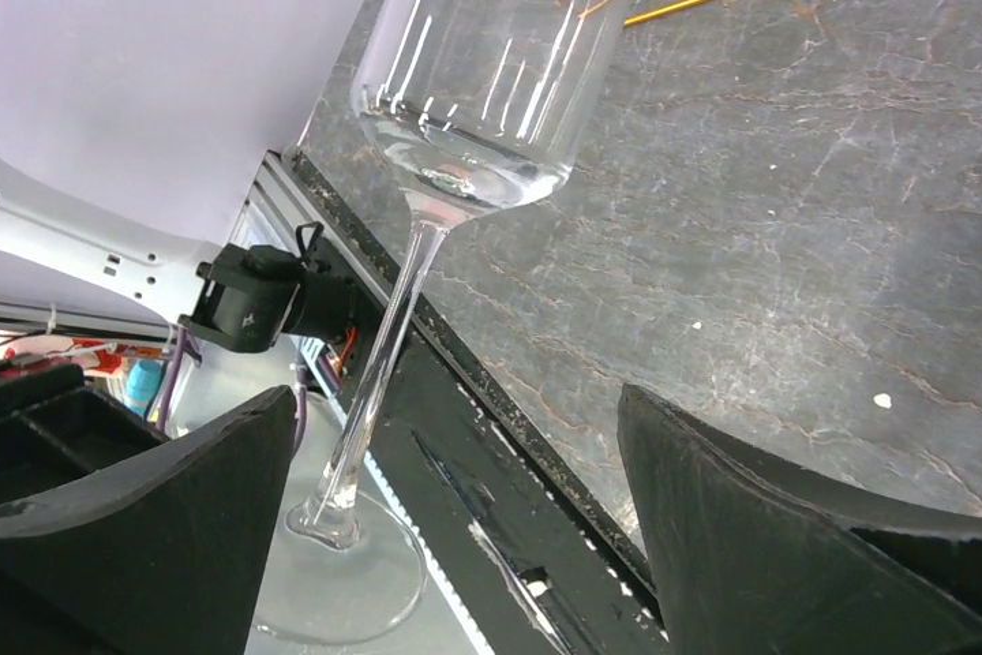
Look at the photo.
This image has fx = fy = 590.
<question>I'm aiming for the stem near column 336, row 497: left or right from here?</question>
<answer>Hmm, left.</answer>
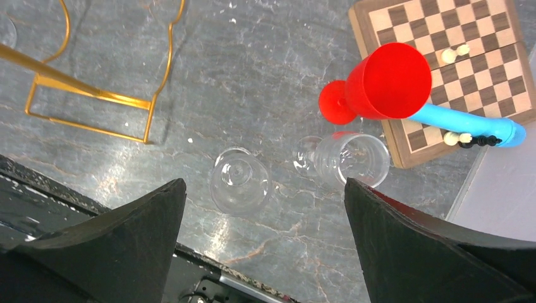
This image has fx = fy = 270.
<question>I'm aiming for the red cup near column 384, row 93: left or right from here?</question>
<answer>Hmm, right.</answer>
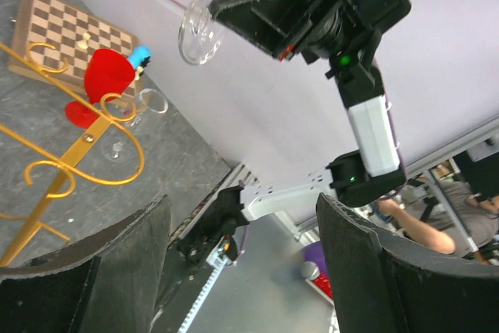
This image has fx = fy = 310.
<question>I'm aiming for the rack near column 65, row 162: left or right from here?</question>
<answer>Hmm, left.</answer>
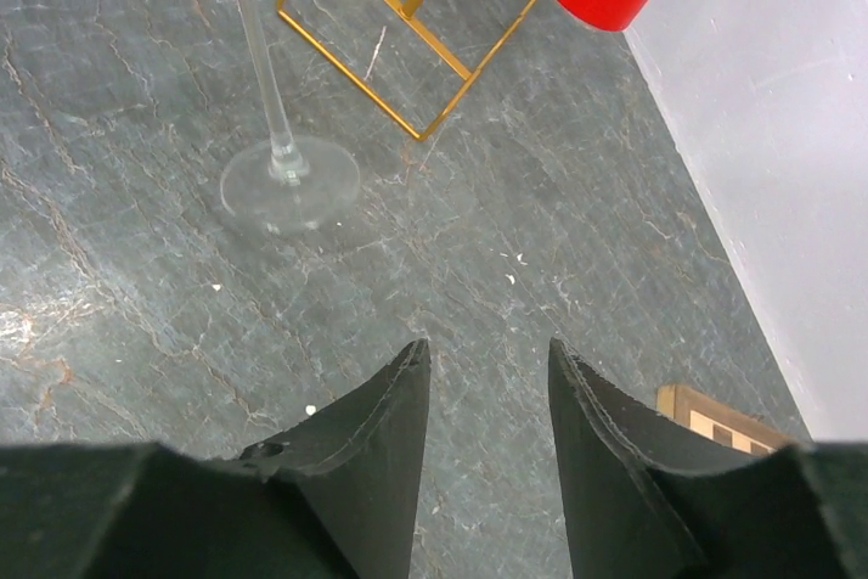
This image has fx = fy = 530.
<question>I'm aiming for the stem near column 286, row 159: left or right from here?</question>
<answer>Hmm, left.</answer>
